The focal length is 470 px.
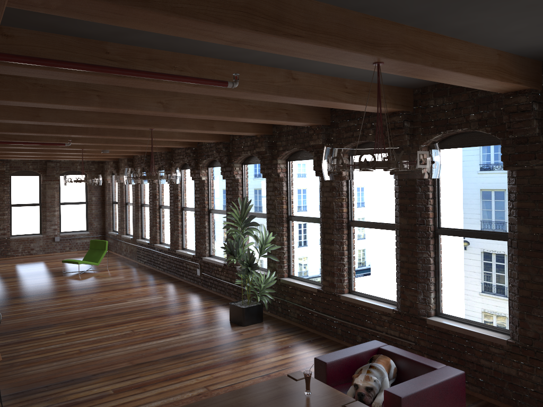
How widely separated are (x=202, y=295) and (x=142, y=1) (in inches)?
322

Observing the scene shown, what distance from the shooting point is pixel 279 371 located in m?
5.72

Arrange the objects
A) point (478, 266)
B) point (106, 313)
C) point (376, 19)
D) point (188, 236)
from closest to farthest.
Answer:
point (376, 19), point (478, 266), point (106, 313), point (188, 236)

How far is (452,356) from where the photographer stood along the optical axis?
523 centimetres

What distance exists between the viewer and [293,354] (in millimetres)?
6293

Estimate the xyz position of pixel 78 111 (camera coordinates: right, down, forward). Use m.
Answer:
(-2.56, -0.93, 6.22)

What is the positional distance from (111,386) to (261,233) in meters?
3.27

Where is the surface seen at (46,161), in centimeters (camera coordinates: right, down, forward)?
(-754, -69, 1574)

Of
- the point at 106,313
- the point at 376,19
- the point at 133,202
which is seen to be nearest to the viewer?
the point at 376,19

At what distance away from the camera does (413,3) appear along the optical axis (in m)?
2.89

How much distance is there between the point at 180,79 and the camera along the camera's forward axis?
3.24 m

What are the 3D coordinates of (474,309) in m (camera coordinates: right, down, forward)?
(2.24, 1.41, 5.18)

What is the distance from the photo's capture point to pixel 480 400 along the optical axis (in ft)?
16.1

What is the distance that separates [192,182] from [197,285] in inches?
95.0

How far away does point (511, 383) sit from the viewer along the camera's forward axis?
468cm

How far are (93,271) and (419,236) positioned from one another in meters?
9.75

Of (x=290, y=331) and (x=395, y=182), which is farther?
(x=290, y=331)

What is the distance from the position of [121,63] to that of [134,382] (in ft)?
12.4

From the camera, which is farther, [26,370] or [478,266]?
[26,370]

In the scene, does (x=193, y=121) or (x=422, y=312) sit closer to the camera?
(x=422, y=312)

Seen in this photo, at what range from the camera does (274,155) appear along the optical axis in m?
7.96

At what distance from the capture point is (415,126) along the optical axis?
5.55 meters

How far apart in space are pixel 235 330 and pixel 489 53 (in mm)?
5388
